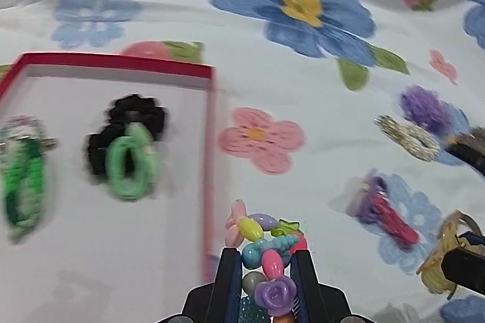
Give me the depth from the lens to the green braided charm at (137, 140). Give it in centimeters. 23.8 cm
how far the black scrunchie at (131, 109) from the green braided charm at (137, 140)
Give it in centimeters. 5.7 cm
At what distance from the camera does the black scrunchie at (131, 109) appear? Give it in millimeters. 279 mm
